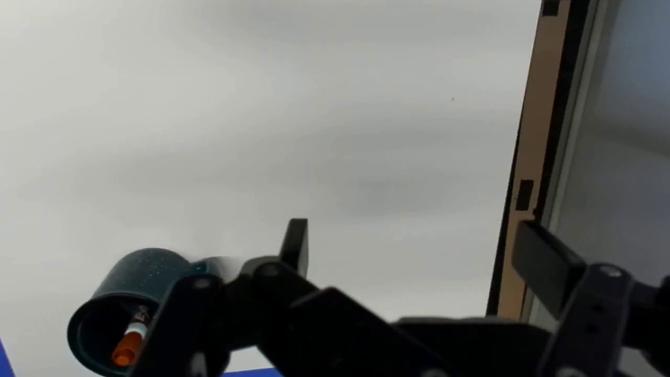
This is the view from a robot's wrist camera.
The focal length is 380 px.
Along the viewing direction, how far away is pixel (421, 22)? 0.382 m
Measure how much further back pixel (127, 176) is relative to pixel (610, 353). 0.325 m
Camera-to-pixel (578, 83) range? 1.293 m
